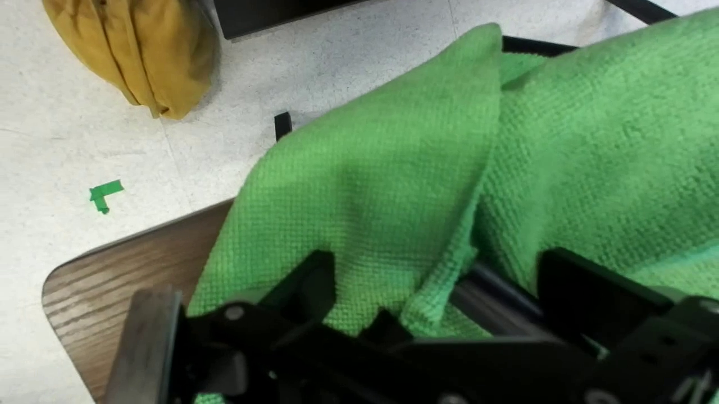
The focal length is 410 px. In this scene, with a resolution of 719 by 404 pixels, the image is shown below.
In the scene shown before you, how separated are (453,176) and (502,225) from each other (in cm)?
2.3

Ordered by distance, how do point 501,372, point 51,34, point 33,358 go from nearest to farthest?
point 501,372 → point 51,34 → point 33,358

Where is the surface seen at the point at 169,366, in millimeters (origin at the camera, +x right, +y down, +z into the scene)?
(-39, 34, 85)

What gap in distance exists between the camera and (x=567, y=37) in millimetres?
758

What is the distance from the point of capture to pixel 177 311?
9.9 cm

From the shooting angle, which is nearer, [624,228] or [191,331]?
[191,331]

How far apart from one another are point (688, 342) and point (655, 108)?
2.95 inches

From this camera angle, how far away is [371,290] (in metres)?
0.14

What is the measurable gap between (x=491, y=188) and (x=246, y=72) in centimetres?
76.9

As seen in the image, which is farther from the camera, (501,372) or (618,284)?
(618,284)

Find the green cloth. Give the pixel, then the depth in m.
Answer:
(388,174), 0.132 m

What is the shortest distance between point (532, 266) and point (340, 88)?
71.6cm

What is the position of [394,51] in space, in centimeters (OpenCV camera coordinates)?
(6.6, -29.0, 78.3)

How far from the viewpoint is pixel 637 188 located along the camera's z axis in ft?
0.43

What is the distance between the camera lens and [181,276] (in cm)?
15.1

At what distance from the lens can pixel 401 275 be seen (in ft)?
0.46

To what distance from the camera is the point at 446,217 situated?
0.13 meters

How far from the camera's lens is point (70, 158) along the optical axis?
33.73 inches
